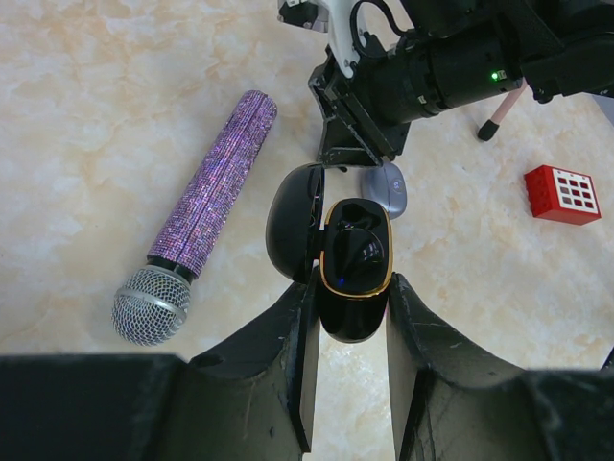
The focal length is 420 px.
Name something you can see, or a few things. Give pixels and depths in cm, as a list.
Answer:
- open black charging case (352, 264): 12.1 cm

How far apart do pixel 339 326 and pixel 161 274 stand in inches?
8.27

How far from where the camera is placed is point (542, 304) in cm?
47.6

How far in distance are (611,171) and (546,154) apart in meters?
0.151

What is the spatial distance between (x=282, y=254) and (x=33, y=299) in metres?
0.272

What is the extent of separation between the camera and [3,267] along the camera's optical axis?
0.314 meters

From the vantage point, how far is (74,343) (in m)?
0.313

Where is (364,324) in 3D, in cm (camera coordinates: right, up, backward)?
(1.8, -2.9, -12.5)

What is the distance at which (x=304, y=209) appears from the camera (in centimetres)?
12.4

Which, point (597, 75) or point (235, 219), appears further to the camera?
point (235, 219)

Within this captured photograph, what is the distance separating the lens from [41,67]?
370mm

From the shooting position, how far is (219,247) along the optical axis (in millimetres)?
369

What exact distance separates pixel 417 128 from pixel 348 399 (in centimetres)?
32.1

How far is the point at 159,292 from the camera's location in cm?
29.6

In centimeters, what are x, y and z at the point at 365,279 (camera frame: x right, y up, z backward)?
(1.7, -1.4, -11.9)

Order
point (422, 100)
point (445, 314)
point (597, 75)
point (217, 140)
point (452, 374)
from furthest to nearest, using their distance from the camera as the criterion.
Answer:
point (445, 314), point (217, 140), point (422, 100), point (597, 75), point (452, 374)

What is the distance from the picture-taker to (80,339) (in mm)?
315

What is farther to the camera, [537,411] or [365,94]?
[365,94]
